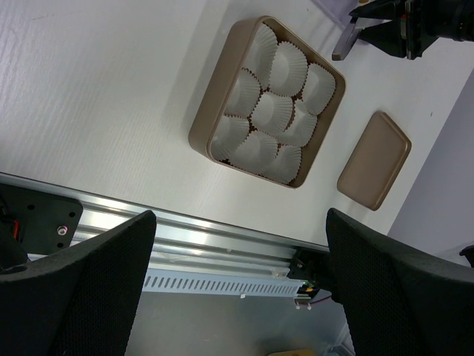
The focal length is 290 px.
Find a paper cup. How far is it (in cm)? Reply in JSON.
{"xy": [289, 72], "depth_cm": 41.8}
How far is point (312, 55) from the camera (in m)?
0.403
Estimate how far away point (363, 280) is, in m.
0.101
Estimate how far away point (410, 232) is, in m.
0.807
